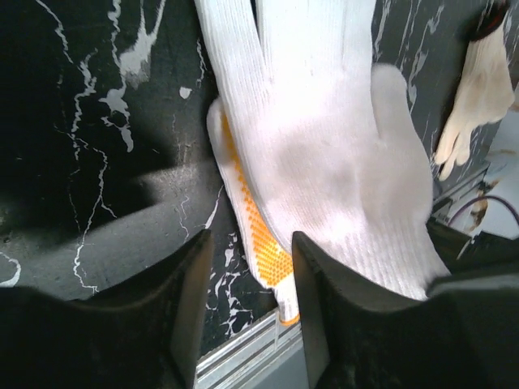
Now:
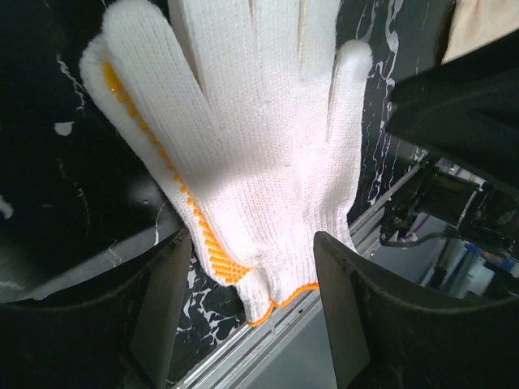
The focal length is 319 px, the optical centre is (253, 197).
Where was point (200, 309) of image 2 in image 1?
[227, 291]
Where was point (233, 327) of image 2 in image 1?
[247, 323]
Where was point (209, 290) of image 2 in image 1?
[238, 274]
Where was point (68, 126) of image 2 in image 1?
[188, 91]
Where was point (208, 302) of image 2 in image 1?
[235, 287]
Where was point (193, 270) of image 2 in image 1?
[232, 249]
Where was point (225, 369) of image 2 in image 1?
[229, 369]
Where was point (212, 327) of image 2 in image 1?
[231, 314]
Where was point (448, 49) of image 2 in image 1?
[452, 111]
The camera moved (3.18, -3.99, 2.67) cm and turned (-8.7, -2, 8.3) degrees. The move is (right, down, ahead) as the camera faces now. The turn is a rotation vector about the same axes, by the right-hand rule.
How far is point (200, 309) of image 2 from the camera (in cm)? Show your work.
Same point in image 1: (227, 291)
Lens distortion: small
Corrected for the turn = (227, 291) rotated by (8.7, 2, -8.3) degrees = (249, 242)
Parallax in y = 242 - 309 = -67 px
Pixels from centre = 242 - 197 = 45 px
Depth = (focal length * move down - pixels from centre * move ahead) / parallax = (319 * (-3.99) - 45 * 2.67) / (-67) = (-1272.81 - 120.15) / (-67) = -1392.96 / (-67) = 20.8 cm
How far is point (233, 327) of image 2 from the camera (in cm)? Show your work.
Same point in image 1: (247, 323)
Lens distortion: small
Corrected for the turn = (247, 323) rotated by (8.7, 2, -8.3) degrees = (272, 269)
Parallax in y = 269 - 327 = -58 px
Pixels from centre = 269 - 197 = 72 px
Depth = (focal length * move down - pixels from centre * move ahead) / parallax = (319 * (-3.99) - 72 * 2.67) / (-58) = (-1272.81 - 192.24) / (-58) = -1465.05 / (-58) = 25.3 cm
